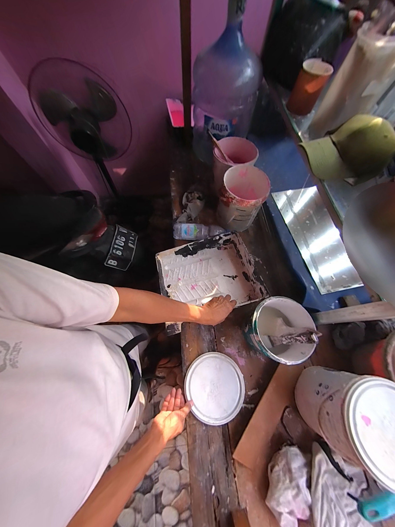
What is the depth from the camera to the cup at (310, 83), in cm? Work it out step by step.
Opposite edges: (321, 60), (292, 114)
Real size across the view ≈ 20.1 cm
Size in pixels = √((321 − 292)² + (114 − 60)²) = 61 px
Focal length ≈ 170 px
Distance from the camera = focal length × real size / size in pixels = 170 × 20.1 / 61 = 56.0 cm
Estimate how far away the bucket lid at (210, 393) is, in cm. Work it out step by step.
Opposite edges: (214, 351), (214, 426)
Real size across the view ≈ 23.2 cm
Size in pixels = 426 − 351 = 75 px
Distance from the camera = focal length × real size / size in pixels = 170 × 23.2 / 75 = 52.6 cm
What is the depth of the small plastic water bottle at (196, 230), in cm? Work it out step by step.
Opposite edges: (173, 228), (226, 231)
Real size across the view ≈ 22.7 cm
Size in pixels = √((226 − 173)² + (231 − 228)²) = 53 px
Distance from the camera = focal length × real size / size in pixels = 170 × 22.7 / 53 = 72.8 cm
